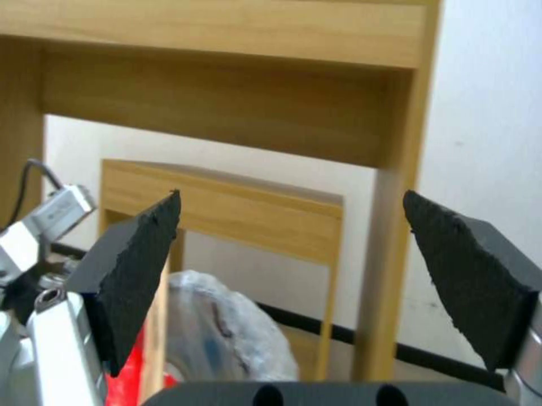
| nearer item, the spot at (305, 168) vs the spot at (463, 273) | the spot at (463, 273) |
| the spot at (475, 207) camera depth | 1.04 m |
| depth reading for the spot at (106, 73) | 1.03 m |
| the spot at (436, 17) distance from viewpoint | 0.43 m |
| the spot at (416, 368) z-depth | 1.09 m |
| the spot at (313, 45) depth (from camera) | 0.49 m |
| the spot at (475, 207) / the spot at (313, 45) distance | 0.92 m |
